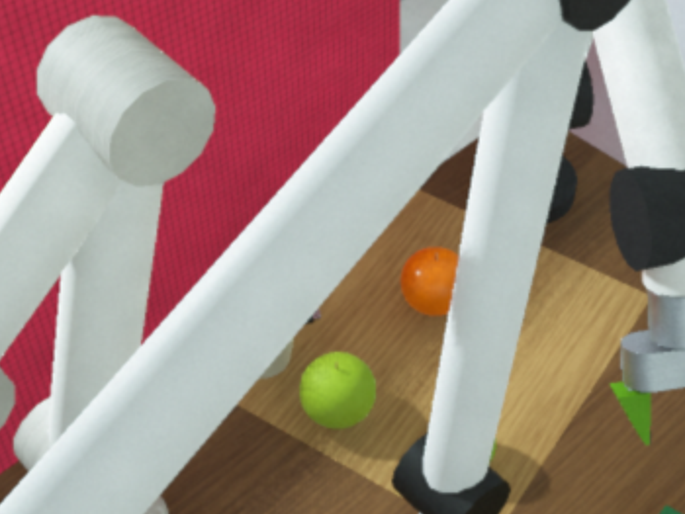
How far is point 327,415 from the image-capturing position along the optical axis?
4.108 feet

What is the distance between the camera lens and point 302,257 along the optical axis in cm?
61.2

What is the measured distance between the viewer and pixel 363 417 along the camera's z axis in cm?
126.9

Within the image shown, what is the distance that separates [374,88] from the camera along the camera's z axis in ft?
2.131

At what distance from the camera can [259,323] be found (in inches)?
23.86

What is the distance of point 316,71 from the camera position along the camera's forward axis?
1.712m

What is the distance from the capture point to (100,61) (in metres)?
0.842

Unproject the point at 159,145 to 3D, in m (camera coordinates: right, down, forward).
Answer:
(-0.130, -0.079, 0.856)

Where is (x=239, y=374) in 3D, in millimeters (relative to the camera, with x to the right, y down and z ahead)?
(-52, 59, 606)

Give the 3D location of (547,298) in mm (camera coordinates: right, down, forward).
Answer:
(245, 49, 1413)

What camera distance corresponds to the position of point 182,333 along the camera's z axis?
60.2 cm

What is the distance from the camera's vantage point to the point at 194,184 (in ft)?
5.443
